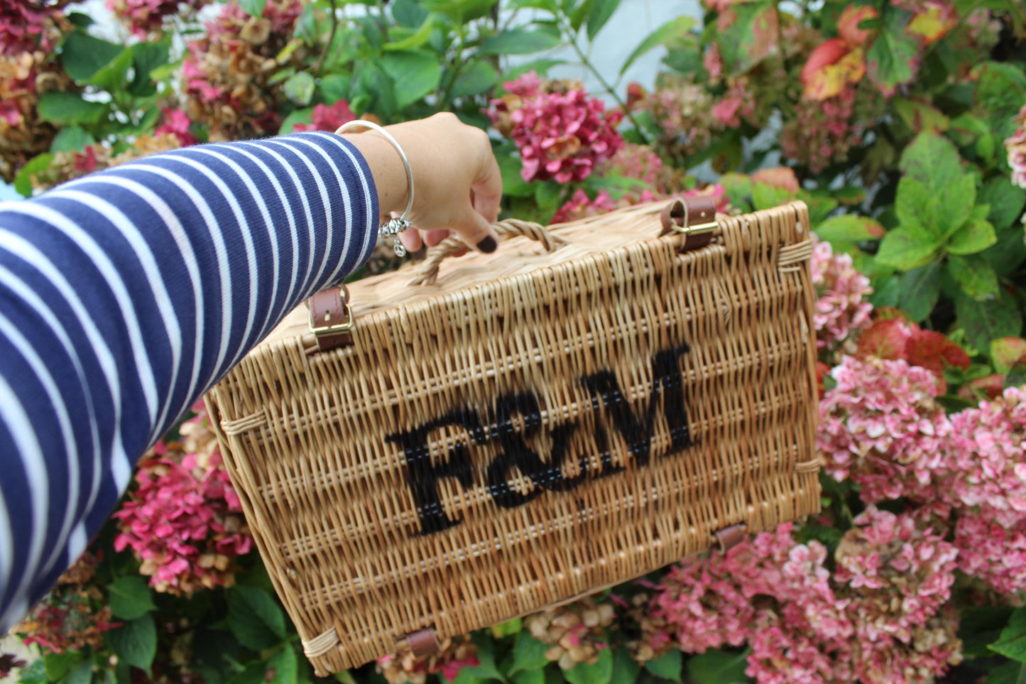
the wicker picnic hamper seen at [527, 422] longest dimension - 35.3 cm.
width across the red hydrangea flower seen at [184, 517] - 12.5 cm.
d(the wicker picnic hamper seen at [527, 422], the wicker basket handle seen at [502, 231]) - 13.6 cm.
